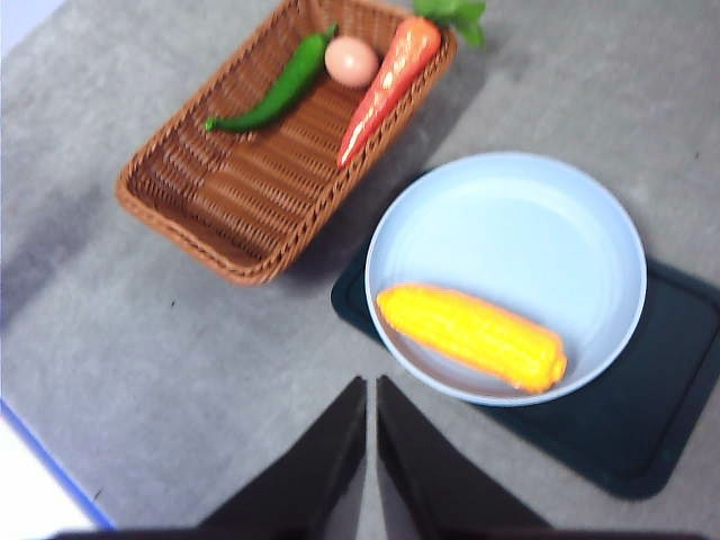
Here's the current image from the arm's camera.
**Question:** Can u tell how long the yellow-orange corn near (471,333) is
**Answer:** approximately 0.133 m

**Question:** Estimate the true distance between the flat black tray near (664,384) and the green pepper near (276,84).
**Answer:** approximately 0.422 m

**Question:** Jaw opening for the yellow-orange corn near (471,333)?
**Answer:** approximately 0.046 m

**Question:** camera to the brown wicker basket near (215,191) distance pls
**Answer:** approximately 0.479 m

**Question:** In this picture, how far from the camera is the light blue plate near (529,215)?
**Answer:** approximately 0.417 m

